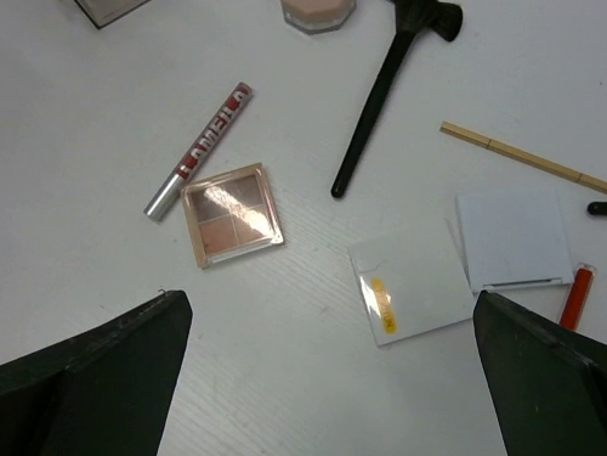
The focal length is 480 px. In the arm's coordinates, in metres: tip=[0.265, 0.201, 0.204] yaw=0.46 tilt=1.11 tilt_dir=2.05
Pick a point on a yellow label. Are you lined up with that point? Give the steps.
Yellow label: pixel (383, 299)
Spot straight below the gripper: (344, 332)
Offset right in the picture ≈ 0.028 m
Offset up in the picture ≈ 0.023 m
Picture right, in the arm's axes = (cos(yaw), sin(yaw)) = (cos(0.46), sin(0.46)) = (0.896, 0.444)
Picture up, in the arm's axes = (-sin(yaw), cos(yaw)) = (-0.444, 0.896)
Move = offset right × picture right + offset up × picture up = 0.028 × (0.896, 0.444) + 0.023 × (-0.444, 0.896) = (0.015, 0.033) m
Target = tip + move = (0.265, 0.201) + (0.015, 0.033) = (0.280, 0.234) m
Distance to move = √(0.015² + 0.033²) = 0.036 m
Lined up (within 0.02 m)? 0.036 ≥ 0.02, so no
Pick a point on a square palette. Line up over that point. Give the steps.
Square palette: pixel (228, 206)
Spot straight below the gripper: (344, 332)
Offset right in the picture ≈ -0.088 m
Offset up in the picture ≈ 0.096 m
Picture right, in the arm's axes = (cos(yaw), sin(yaw)) = (cos(0.46), sin(0.46)) = (0.896, 0.444)
Picture up, in the arm's axes = (-sin(yaw), cos(yaw)) = (-0.444, 0.896)
Move = offset right × picture right + offset up × picture up = -0.088 × (0.896, 0.444) + 0.096 × (-0.444, 0.896) = (-0.121, 0.047) m
Target = tip + move = (0.265, 0.201) + (-0.121, 0.047) = (0.144, 0.248) m
Distance to move = √((-0.121)² + 0.047²) = 0.130 m
Lined up already (within 0.02 m)? 0.130 ≥ 0.02, so no
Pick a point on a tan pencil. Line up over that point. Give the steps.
Tan pencil: pixel (568, 174)
Spot straight below the gripper: (344, 332)
Offset right in the picture ≈ 0.174 m
Offset up in the picture ≈ 0.118 m
Picture right, in the arm's axes = (cos(yaw), sin(yaw)) = (cos(0.46), sin(0.46)) = (0.896, 0.444)
Picture up, in the arm's axes = (-sin(yaw), cos(yaw)) = (-0.444, 0.896)
Move = offset right × picture right + offset up × picture up = 0.174 × (0.896, 0.444) + 0.118 × (-0.444, 0.896) = (0.104, 0.183) m
Target = tip + move = (0.265, 0.201) + (0.104, 0.183) = (0.369, 0.384) m
Distance to move = √(0.104² + 0.183²) = 0.210 m
Lined up already (within 0.02 m)? 0.210 ≥ 0.02, so no
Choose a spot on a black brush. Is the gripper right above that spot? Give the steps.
Black brush: pixel (418, 10)
Spot straight below the gripper: (344, 332)
Offset right in the picture ≈ 0.063 m
Offset up in the picture ≈ 0.259 m
Picture right, in the arm's axes = (cos(yaw), sin(yaw)) = (cos(0.46), sin(0.46)) = (0.896, 0.444)
Picture up, in the arm's axes = (-sin(yaw), cos(yaw)) = (-0.444, 0.896)
Move = offset right × picture right + offset up × picture up = 0.063 × (0.896, 0.444) + 0.259 × (-0.444, 0.896) = (-0.059, 0.260) m
Target = tip + move = (0.265, 0.201) + (-0.059, 0.260) = (0.206, 0.461) m
Distance to move = √((-0.059)² + 0.260²) = 0.267 m
Lined up (within 0.02 m)? 0.267 ≥ 0.02, so no
